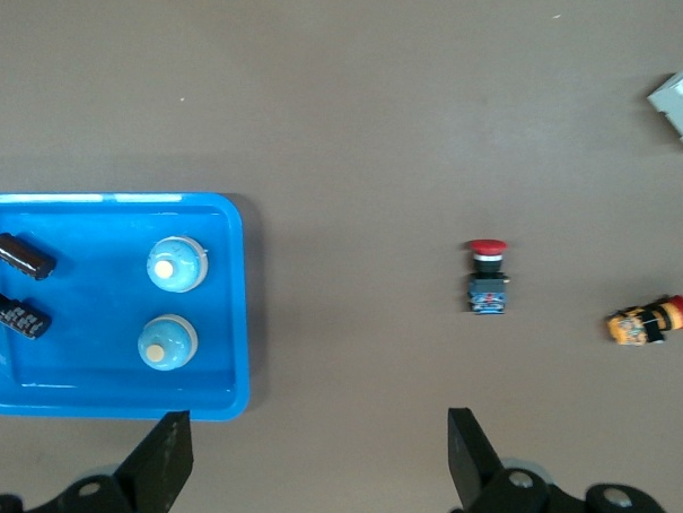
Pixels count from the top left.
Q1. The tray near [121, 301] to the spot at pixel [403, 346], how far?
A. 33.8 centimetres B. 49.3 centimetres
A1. A. 33.8 centimetres

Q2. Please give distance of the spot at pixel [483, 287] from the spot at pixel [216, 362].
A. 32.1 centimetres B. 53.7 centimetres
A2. A. 32.1 centimetres

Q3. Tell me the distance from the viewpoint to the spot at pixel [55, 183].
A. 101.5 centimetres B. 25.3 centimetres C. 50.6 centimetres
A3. C. 50.6 centimetres

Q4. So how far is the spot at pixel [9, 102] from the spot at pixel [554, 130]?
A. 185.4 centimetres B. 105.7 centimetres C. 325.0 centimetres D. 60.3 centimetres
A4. D. 60.3 centimetres

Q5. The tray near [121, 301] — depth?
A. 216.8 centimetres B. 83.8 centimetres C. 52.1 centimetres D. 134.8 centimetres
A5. C. 52.1 centimetres

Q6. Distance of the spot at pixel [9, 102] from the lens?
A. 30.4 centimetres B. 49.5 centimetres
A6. B. 49.5 centimetres

